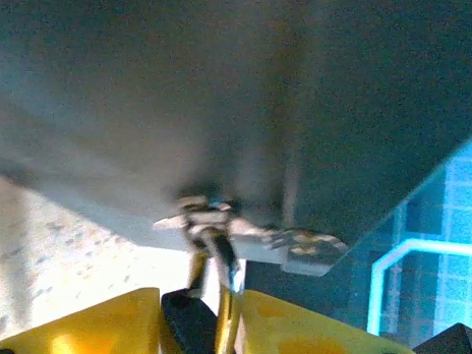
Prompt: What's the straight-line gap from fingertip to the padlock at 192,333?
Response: The separation between the fingertips and the padlock at 192,333 measures 0.6 cm.

